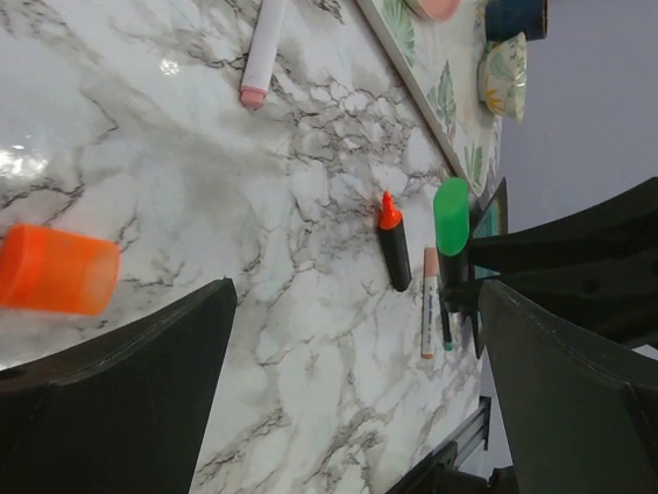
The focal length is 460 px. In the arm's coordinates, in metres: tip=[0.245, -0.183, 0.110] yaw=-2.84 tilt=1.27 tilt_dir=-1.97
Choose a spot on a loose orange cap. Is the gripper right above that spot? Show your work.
Loose orange cap: pixel (56, 269)
Where the gripper would land: (153, 273)
Error right in the picture ≈ -0.047 m
Error up in the picture ≈ 0.008 m
Picture right, in the arm's axes = (cos(yaw), sin(yaw)) = (cos(-2.84), sin(-2.84)) = (-0.955, -0.297)
Picture up, in the arm's axes = (-sin(yaw), cos(yaw)) = (0.297, -0.955)
Move = error right * picture right + error up * picture up = -0.047 * (-0.955, -0.297) + 0.008 * (0.297, -0.955) = (0.047, 0.006) m
Goal = tip + move = (0.245, -0.183) + (0.047, 0.006) = (0.292, -0.177) m
Length of the move = sqrt(0.047^2 + 0.006^2) = 0.047 m
Lined up (within 0.02 m)? 0.047 >= 0.02, so no
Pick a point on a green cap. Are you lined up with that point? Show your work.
Green cap: pixel (451, 216)
Where the gripper would land: (153, 273)
Error right in the picture ≈ 0.085 m
Error up in the picture ≈ 0.024 m
Picture right, in the arm's axes = (cos(yaw), sin(yaw)) = (cos(-2.84), sin(-2.84)) = (-0.955, -0.297)
Picture up, in the arm's axes = (-sin(yaw), cos(yaw)) = (0.297, -0.955)
Move = error right * picture right + error up * picture up = 0.085 * (-0.955, -0.297) + 0.024 * (0.297, -0.955) = (-0.074, -0.048) m
Goal = tip + move = (0.245, -0.183) + (-0.074, -0.048) = (0.171, -0.231) m
Length of the move = sqrt((-0.074)^2 + (-0.048)^2) = 0.088 m
Lined up (within 0.02 m)? 0.088 >= 0.02, so no
